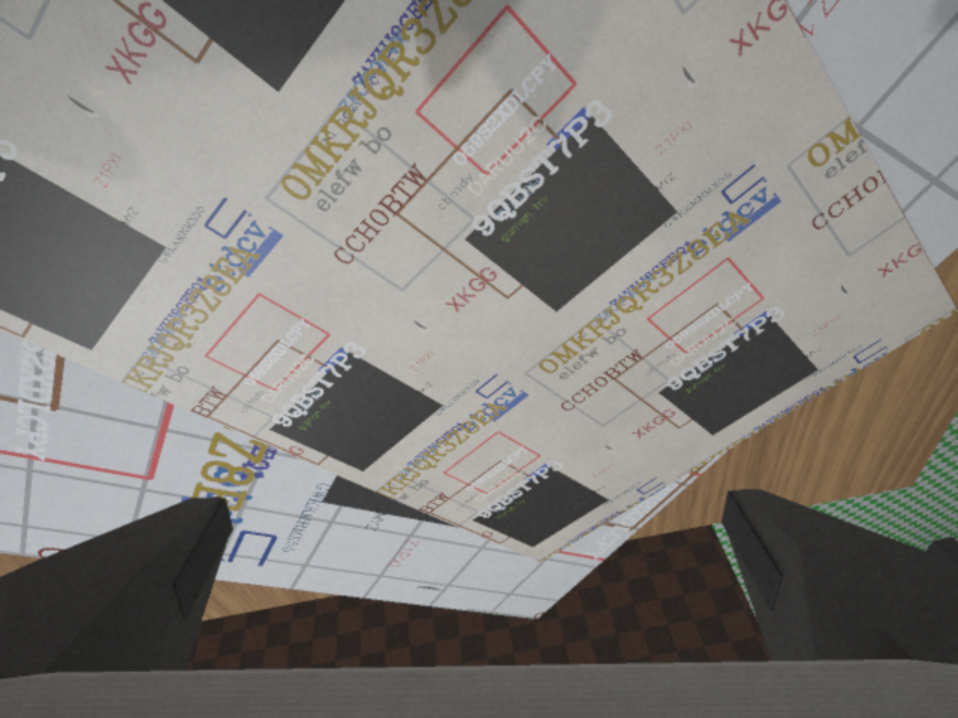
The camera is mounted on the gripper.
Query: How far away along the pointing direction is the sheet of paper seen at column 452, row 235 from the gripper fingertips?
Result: 81mm
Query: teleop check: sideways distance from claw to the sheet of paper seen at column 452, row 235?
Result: 7mm left
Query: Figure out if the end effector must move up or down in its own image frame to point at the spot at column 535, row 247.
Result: up
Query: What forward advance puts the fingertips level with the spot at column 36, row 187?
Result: 63mm
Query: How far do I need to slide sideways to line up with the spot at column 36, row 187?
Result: 111mm left
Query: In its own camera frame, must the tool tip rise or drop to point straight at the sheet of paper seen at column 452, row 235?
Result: up
